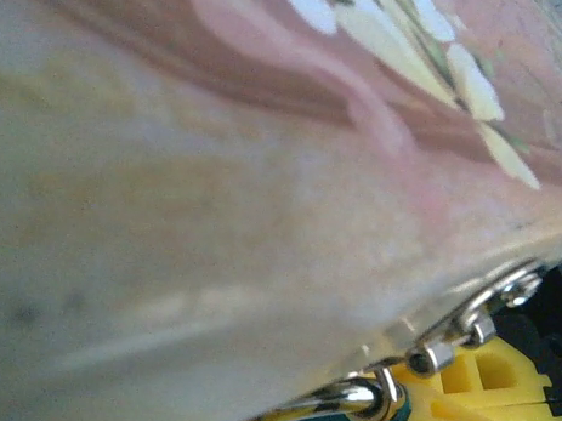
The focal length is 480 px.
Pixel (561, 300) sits 6 inches from the camera.
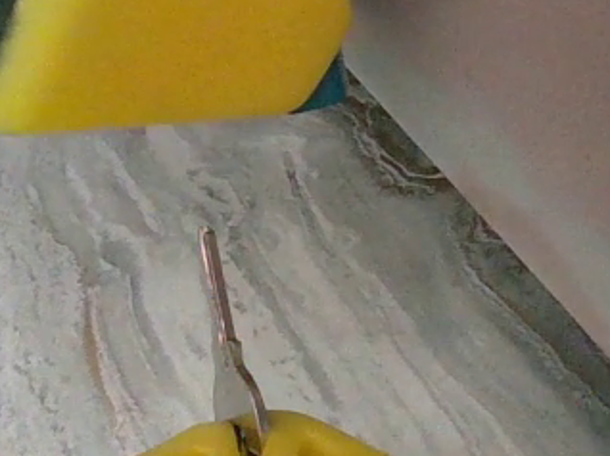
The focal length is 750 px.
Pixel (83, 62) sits 2 inches from the camera.
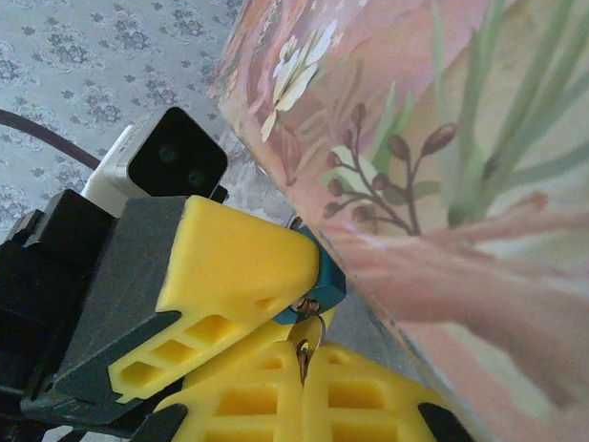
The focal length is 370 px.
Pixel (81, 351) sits 3 inches from the camera.
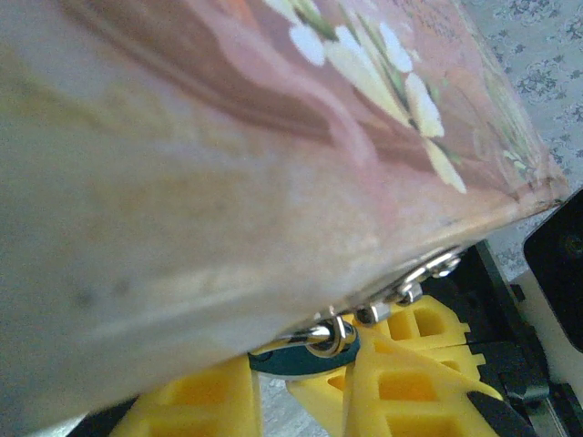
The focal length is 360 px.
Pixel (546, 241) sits 4 inches from the camera.
